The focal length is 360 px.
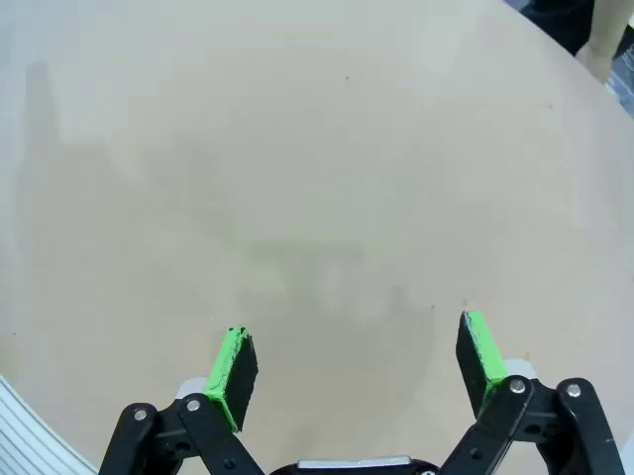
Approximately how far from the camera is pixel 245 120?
25.2cm

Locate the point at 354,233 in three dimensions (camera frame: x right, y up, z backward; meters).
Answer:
(0.022, 0.008, -0.244)

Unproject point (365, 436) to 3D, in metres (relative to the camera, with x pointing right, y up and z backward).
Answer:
(0.029, -0.129, -0.217)

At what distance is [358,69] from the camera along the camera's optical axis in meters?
0.270

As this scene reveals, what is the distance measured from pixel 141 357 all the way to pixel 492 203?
28.2 cm

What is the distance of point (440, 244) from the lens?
24.8 cm

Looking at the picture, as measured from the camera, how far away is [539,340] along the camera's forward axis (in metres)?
0.240

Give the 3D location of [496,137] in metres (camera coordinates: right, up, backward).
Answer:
(0.148, 0.091, -0.271)

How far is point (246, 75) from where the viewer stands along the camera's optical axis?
0.854 feet

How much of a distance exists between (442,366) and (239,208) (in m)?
0.178

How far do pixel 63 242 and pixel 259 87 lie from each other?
0.193 metres

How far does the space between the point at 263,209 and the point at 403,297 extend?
0.370ft

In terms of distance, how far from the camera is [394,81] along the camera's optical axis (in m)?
0.271

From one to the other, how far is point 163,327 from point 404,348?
16.2 cm

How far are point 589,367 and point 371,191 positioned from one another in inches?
9.71

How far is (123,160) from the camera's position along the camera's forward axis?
24.0 centimetres

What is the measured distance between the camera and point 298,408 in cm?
21.7

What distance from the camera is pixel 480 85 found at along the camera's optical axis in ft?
0.919
